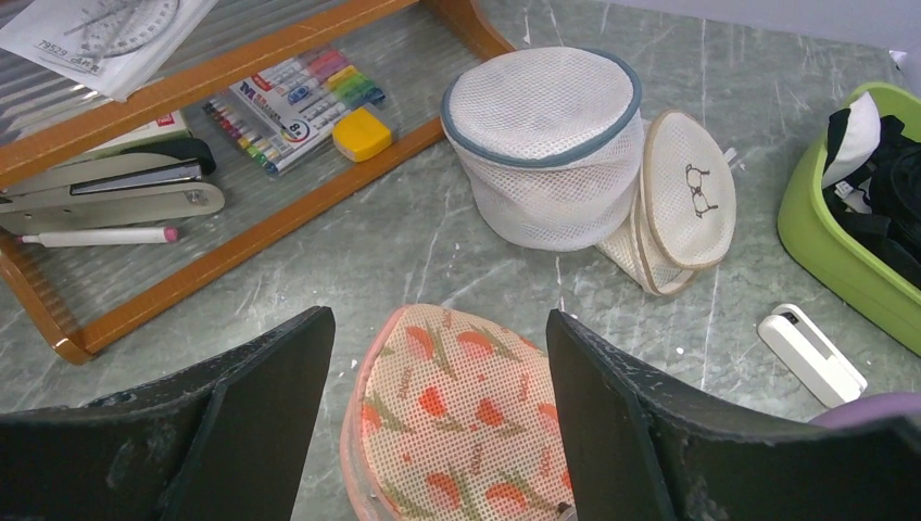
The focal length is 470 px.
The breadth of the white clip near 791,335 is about 5 cm.
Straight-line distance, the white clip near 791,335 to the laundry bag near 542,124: 32 cm.
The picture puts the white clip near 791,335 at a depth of 45 cm.
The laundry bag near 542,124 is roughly 16 cm across.
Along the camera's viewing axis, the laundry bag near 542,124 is 38 cm out.
